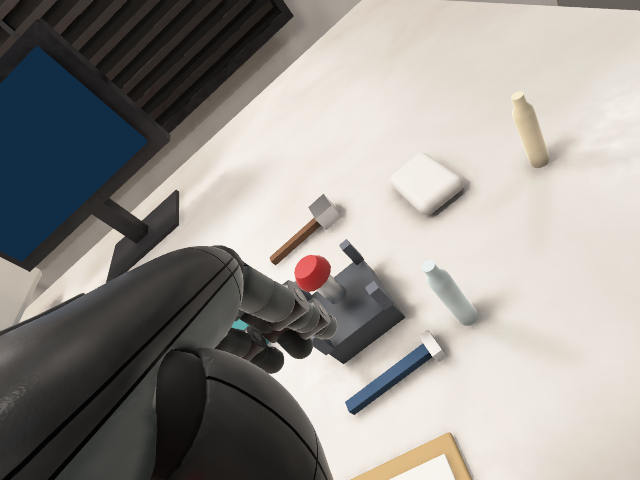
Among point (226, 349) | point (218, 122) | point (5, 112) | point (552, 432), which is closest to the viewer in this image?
point (226, 349)

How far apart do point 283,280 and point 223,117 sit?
2286 mm

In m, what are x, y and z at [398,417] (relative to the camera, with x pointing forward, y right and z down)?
(0.492, 0.101, 0.228)

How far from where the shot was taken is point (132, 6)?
7.296 ft

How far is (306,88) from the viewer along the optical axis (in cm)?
139.9

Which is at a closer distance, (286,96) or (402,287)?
(402,287)

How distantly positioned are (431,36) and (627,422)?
101.0 cm

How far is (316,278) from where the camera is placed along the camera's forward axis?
20.82 inches

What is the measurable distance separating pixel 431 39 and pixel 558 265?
2.646 feet

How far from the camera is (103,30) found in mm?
2243

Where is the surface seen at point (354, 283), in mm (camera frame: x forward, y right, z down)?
(614, 55, 70)

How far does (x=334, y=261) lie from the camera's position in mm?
745

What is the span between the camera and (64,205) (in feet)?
4.181

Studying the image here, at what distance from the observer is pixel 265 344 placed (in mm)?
230

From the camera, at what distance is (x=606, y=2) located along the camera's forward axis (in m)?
1.057

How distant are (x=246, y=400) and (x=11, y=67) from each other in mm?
1399

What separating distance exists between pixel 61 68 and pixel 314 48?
0.948 meters

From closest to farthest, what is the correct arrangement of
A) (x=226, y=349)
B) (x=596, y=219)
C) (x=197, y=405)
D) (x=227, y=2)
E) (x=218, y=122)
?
(x=197, y=405)
(x=226, y=349)
(x=596, y=219)
(x=227, y=2)
(x=218, y=122)

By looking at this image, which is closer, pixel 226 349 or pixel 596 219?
pixel 226 349

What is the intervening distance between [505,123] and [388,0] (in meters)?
1.013

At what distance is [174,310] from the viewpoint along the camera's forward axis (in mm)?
93

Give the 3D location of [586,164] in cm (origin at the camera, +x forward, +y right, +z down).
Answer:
(54.5, 37.9, -10.7)

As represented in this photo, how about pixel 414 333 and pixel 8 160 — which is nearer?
pixel 414 333
